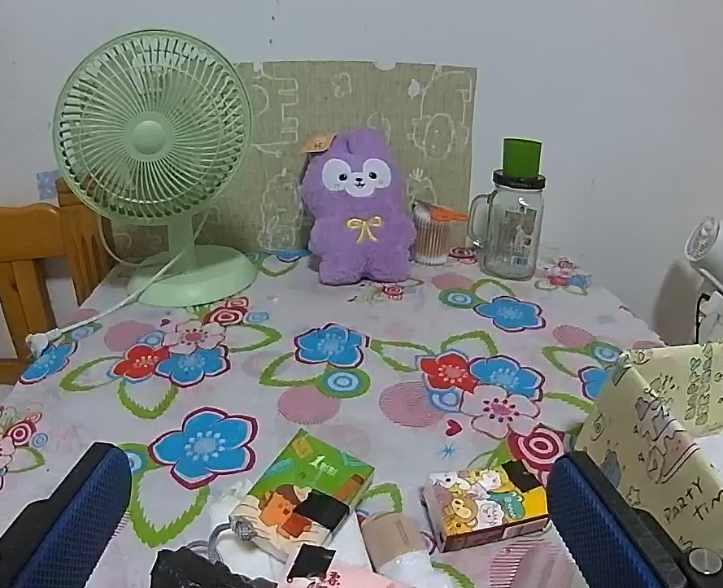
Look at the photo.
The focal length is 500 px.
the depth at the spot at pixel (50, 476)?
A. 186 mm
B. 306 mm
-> B
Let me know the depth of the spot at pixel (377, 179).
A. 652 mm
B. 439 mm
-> A
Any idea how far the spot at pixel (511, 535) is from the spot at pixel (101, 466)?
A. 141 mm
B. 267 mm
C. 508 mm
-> B
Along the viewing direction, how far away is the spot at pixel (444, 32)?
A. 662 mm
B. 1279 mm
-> A
